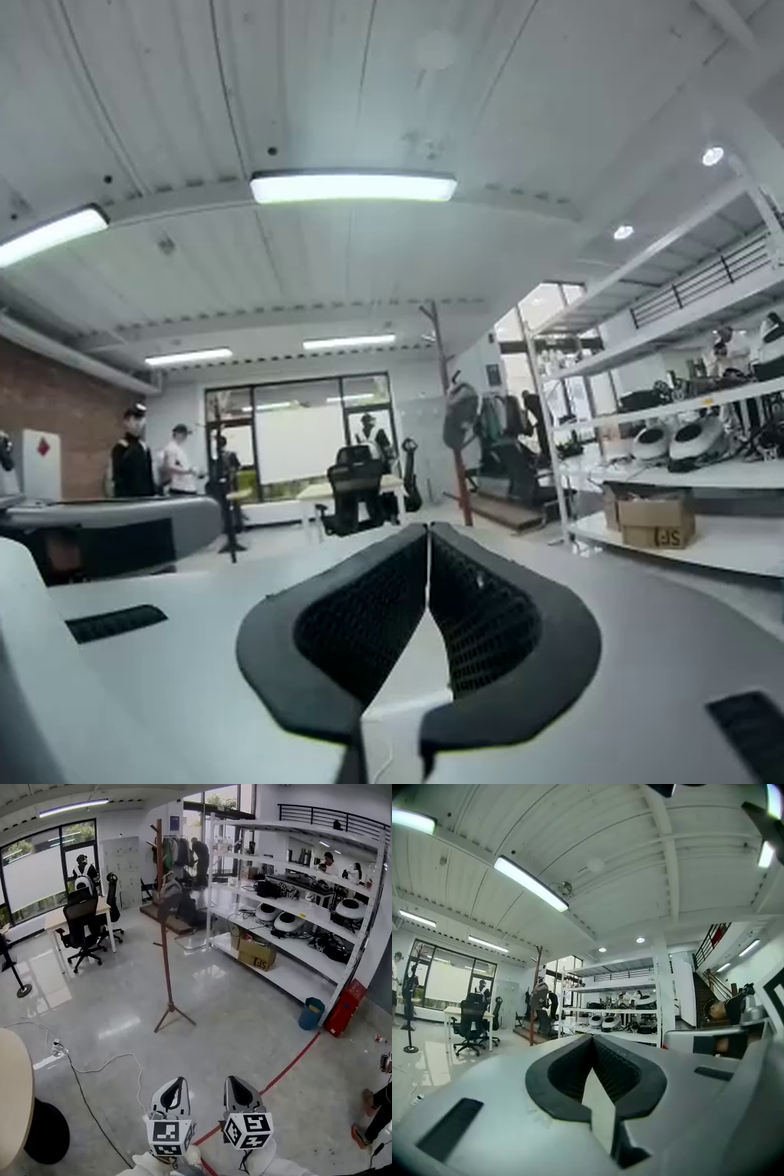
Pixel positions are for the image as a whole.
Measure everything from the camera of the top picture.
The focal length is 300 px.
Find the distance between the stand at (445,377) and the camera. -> About 126 centimeters
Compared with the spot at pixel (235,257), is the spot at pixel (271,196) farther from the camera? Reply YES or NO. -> NO
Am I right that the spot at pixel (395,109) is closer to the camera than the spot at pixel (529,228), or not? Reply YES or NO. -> YES
